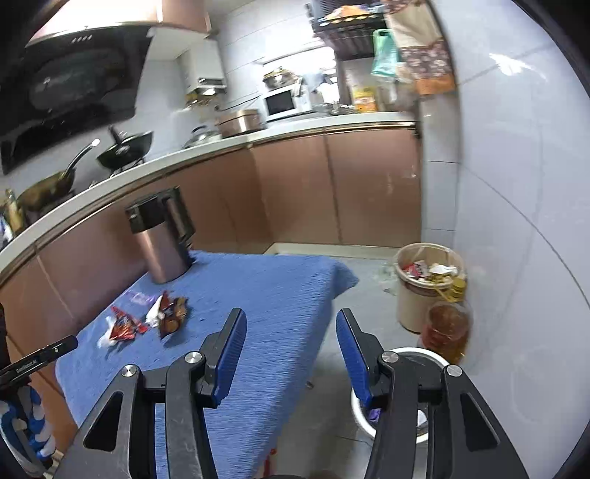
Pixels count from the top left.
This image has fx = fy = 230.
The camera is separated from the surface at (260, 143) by 1152 mm.
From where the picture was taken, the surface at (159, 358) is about 334 mm away.
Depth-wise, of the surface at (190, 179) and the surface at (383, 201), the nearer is the surface at (190, 179).
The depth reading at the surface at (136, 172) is 619 mm.
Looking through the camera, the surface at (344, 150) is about 996 mm away.
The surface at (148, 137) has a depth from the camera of 817 mm.
